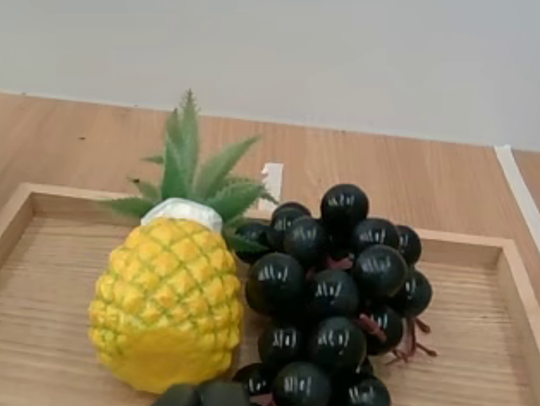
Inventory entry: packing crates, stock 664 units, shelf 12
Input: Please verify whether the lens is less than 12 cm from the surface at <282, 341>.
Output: no
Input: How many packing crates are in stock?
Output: There are 664 units in stock.
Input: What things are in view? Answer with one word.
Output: Fruit
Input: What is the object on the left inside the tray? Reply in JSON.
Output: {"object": "toy pineapple"}
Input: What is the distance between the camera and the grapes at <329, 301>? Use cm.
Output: ~24.7 cm
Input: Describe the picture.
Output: A yellow toy pineapple with green leaves and a bunch of shiny black grapes sit in a wooden tray on a wooden surface.
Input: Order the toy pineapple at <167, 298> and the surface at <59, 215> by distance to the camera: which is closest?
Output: the toy pineapple at <167, 298>
